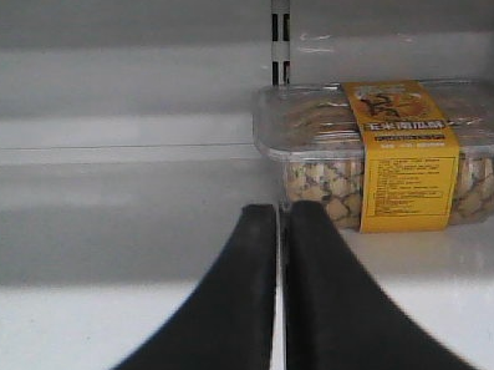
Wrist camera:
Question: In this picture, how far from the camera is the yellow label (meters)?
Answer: 0.487

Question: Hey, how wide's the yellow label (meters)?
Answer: 0.071

